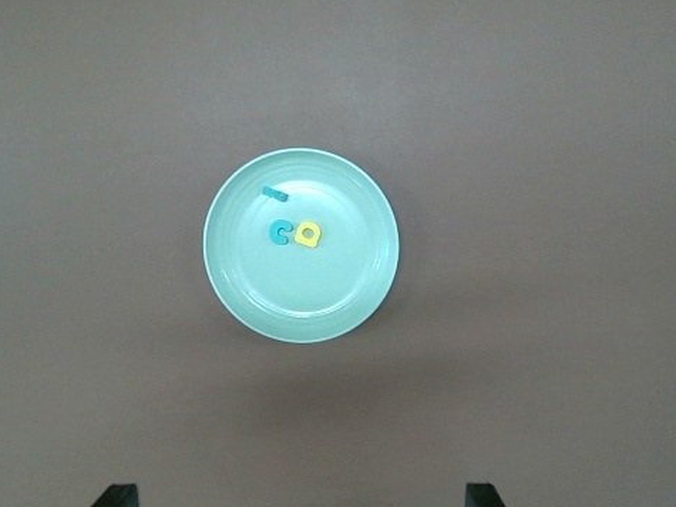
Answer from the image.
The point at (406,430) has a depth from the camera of 606 mm.
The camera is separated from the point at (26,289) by 588 mm.
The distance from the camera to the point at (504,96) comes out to 564 mm.
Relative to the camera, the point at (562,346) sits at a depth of 594 mm.
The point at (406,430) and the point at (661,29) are 489 mm apart.
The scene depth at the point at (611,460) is 609 mm.
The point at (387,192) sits 576 mm from the camera.
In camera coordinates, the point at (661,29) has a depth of 557 mm.
